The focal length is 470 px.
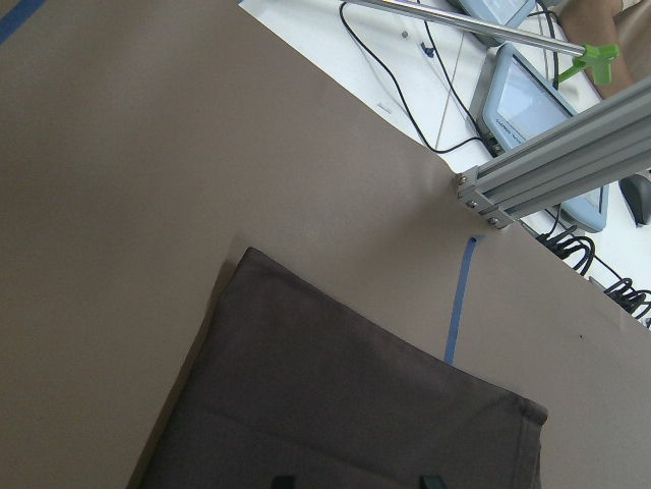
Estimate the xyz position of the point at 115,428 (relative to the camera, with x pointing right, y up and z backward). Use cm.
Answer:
(-11.6, -9.9, -26.0)

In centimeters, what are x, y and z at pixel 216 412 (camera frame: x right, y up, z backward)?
(-6.7, -10.1, -29.0)

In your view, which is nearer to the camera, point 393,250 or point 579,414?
point 393,250

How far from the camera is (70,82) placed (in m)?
0.301

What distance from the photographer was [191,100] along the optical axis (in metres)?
0.345

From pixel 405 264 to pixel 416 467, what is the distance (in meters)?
0.162

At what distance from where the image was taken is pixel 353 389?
1.147 feet

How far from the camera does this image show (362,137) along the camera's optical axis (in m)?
0.431

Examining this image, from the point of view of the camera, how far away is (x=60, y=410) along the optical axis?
0.814ft

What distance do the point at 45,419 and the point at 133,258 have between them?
0.323 ft

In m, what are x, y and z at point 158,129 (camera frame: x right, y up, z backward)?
(-0.115, 0.080, -0.324)

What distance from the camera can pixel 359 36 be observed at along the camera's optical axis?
0.636m

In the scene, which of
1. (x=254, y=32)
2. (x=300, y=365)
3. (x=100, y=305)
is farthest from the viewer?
(x=254, y=32)

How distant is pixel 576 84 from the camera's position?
97.1 centimetres

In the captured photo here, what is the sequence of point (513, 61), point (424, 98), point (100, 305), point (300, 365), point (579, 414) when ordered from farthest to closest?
point (513, 61), point (424, 98), point (579, 414), point (300, 365), point (100, 305)

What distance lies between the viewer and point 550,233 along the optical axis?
64.8cm

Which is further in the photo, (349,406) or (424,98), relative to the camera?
(424,98)

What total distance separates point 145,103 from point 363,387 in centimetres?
25.6

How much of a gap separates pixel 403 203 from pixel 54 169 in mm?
279

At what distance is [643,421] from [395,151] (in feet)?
1.437

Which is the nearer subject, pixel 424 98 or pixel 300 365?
pixel 300 365

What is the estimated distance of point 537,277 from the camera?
20.34 inches

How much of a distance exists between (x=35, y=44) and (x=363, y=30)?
0.452 meters
